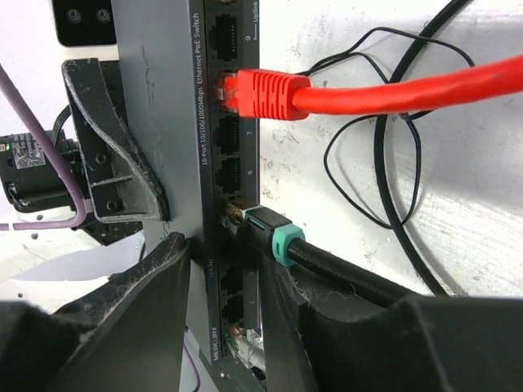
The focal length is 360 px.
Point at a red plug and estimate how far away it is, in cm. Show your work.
Location: (256, 91)
Edges: (261, 117), (264, 70)
Apparent size = √((264 - 261)² + (117 - 70)²) = 47 px
True size ≈ 1.3 cm
Depth = focal length × true size / apparent size = 360 × 1.3 / 47 = 10.0 cm
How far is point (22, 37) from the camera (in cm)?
62.8
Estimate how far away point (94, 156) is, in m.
0.21
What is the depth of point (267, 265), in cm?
10.6
